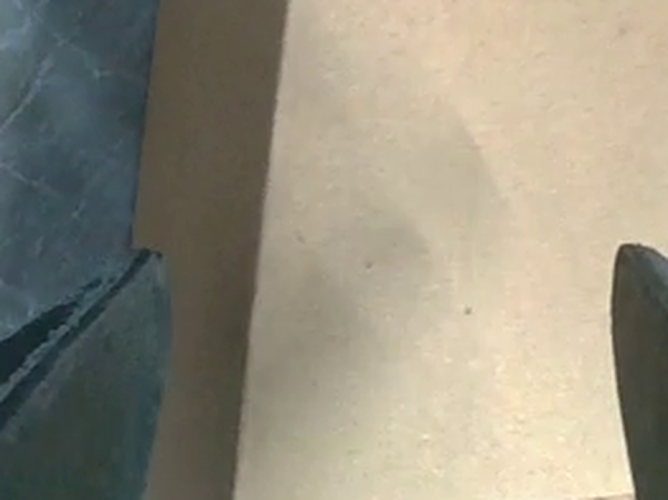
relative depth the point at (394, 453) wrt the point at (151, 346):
27 millimeters.
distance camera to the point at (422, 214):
166 millimeters.
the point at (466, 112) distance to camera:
169 millimeters.
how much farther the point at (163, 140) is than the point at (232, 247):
28 millimeters.
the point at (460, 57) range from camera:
167 millimeters.
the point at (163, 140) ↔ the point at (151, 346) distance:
54 millimeters.
